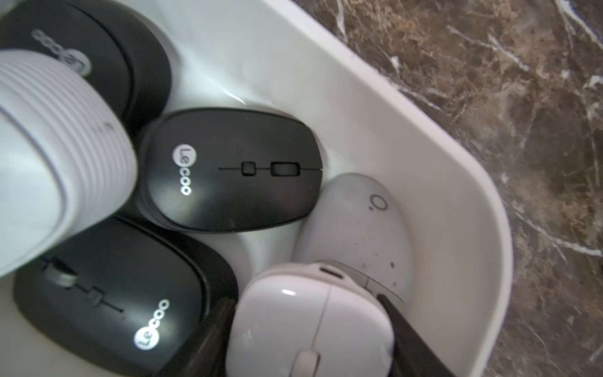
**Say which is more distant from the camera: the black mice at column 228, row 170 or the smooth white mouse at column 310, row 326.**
black mice

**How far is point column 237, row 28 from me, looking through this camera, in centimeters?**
8.4

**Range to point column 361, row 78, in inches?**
2.9

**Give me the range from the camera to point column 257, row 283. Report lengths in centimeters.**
6.6

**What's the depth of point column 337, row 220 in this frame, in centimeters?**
11.0

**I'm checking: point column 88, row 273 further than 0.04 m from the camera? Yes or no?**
yes

